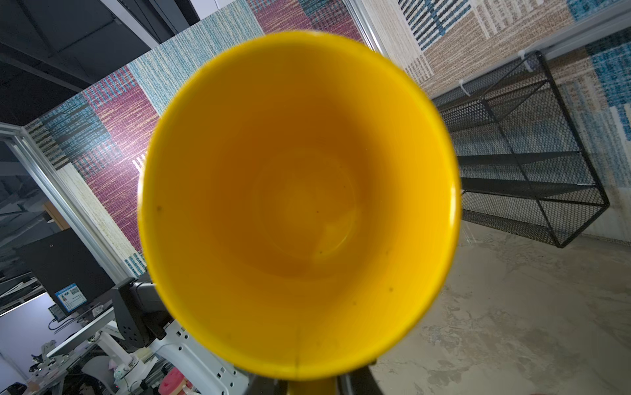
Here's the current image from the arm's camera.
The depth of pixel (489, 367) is 15 in.
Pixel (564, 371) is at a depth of 13 in.
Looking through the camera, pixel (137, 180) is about 26 in away.
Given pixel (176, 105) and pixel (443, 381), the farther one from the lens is pixel (443, 381).
